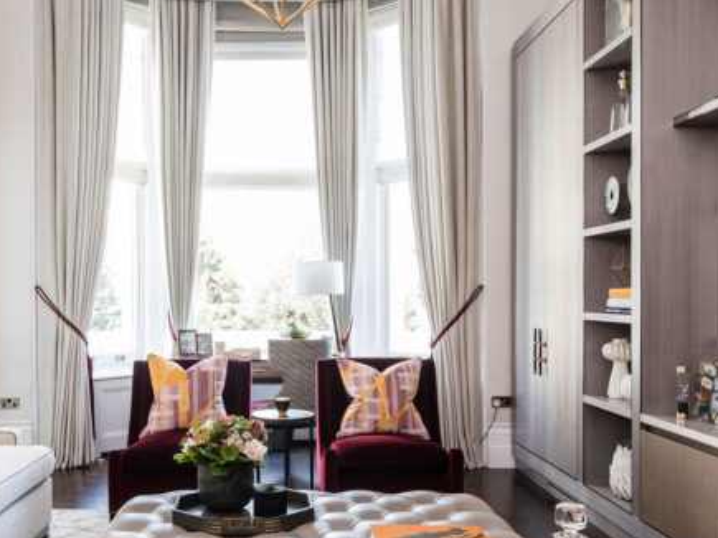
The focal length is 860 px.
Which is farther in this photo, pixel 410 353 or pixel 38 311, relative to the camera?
pixel 410 353

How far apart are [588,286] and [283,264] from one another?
262 cm

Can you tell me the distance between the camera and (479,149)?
5774mm

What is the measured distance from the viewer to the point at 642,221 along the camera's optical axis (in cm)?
374

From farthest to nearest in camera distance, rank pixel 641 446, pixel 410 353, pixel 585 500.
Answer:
pixel 410 353 → pixel 585 500 → pixel 641 446

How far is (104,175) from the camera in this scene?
564 centimetres

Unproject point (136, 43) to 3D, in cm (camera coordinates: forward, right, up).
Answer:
(621, -165, 166)

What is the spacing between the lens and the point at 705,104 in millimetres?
3589

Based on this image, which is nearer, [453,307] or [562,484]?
[562,484]

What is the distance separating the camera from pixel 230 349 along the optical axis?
6.19 m

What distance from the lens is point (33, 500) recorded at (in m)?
3.55

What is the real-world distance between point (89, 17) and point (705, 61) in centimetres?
378

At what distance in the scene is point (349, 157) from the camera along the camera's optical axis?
6049mm

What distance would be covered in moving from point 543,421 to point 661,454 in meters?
1.56

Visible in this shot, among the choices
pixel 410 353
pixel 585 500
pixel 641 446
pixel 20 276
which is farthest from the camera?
pixel 410 353

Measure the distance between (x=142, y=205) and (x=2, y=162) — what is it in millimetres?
1163

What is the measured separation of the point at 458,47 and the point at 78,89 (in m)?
2.52

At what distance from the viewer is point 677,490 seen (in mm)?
3463

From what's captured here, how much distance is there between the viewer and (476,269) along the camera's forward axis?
19.0 ft

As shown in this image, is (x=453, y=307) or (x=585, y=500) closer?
(x=585, y=500)

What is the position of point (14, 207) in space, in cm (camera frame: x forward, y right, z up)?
(544, -226, 41)

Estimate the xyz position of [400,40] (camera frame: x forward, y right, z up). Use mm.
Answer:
(5955, 266, 1565)

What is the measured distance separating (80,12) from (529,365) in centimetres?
367
